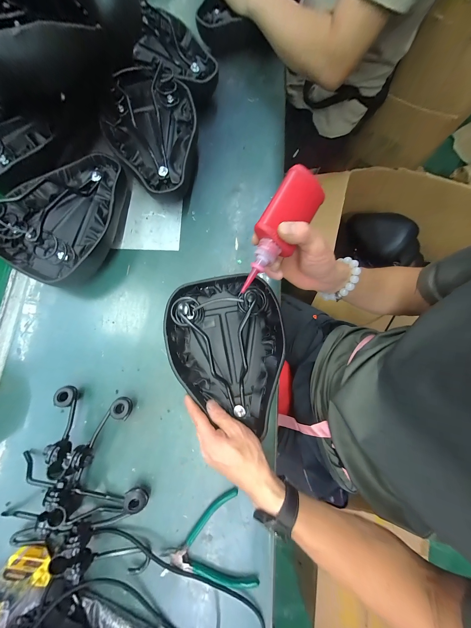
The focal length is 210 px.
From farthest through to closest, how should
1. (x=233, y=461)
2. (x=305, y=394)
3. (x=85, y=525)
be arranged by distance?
(x=305, y=394) → (x=85, y=525) → (x=233, y=461)

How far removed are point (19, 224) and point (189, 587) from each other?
0.66 m

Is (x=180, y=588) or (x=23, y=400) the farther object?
(x=23, y=400)

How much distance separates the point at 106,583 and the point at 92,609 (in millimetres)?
35

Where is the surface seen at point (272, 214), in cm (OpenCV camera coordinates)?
(4.1, -11.0, 23.0)

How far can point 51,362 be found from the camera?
0.38 metres

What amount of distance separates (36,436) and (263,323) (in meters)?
0.44

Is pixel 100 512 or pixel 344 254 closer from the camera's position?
pixel 100 512

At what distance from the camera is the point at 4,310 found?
0.40 metres

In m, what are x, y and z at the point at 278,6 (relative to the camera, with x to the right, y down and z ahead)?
(0.093, -0.670, 0.453)

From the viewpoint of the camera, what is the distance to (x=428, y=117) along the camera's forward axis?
2.640ft

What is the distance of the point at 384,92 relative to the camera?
653mm

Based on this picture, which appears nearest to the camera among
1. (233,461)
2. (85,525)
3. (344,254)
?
(233,461)

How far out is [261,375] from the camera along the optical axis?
1.117 feet

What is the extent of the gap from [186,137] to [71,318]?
42.8 cm

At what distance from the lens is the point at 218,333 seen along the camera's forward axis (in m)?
0.35

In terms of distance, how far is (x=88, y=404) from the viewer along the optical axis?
1.221 ft

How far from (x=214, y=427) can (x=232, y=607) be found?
27.3 centimetres

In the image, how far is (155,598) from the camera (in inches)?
12.61

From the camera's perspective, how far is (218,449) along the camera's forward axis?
0.28 meters

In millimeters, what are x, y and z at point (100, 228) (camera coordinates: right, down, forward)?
(-250, -157, 384)

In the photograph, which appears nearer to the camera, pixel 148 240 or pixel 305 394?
pixel 148 240

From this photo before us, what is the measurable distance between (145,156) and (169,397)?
0.48 meters
